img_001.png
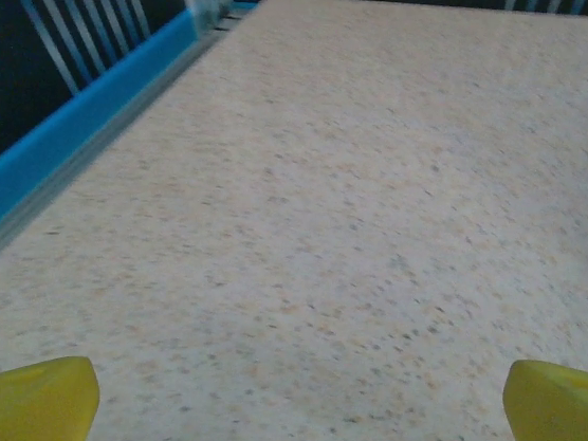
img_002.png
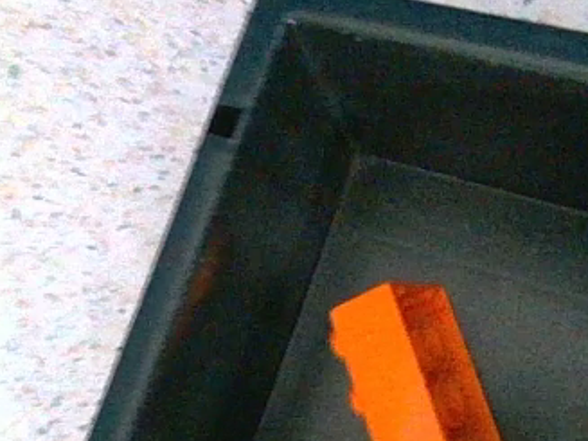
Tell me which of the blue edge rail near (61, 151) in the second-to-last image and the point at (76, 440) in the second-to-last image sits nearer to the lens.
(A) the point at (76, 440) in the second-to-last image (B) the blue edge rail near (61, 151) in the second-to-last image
A
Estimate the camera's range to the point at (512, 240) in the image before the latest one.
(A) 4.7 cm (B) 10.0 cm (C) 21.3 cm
C
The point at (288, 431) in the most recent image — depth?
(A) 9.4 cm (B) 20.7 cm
B
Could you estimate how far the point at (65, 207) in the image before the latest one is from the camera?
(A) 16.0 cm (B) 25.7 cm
B
